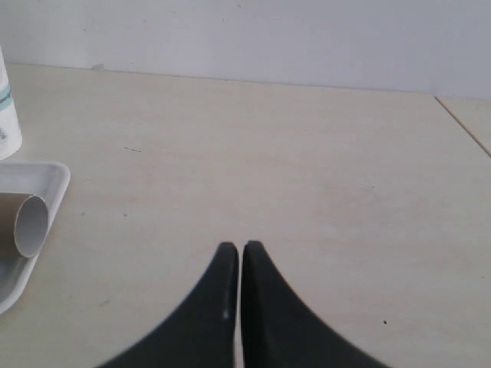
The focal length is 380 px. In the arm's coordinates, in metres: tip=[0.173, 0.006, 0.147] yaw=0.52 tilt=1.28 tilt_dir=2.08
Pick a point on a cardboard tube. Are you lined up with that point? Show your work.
Cardboard tube: pixel (24, 214)
Going straight down, the gripper lands: below the image
Offset right in the image ≈ -0.168 m
Offset up in the image ≈ 0.147 m
Image right, in the arm's axes = (cos(yaw), sin(yaw)) = (cos(0.52), sin(0.52)) = (0.868, 0.497)
Image up, in the arm's axes = (-sin(yaw), cos(yaw)) = (-0.497, 0.868)
Move = offset right × image right + offset up × image up = -0.168 × (0.868, 0.497) + 0.147 × (-0.497, 0.868) = (-0.219, 0.044) m
Target = tip + move = (0.173, 0.006) + (-0.219, 0.044) = (-0.046, 0.050) m
Distance to move = √((-0.219)² + 0.044²) = 0.223 m
Lined up (within 0.02 m)? 0.223 ≥ 0.02, so no
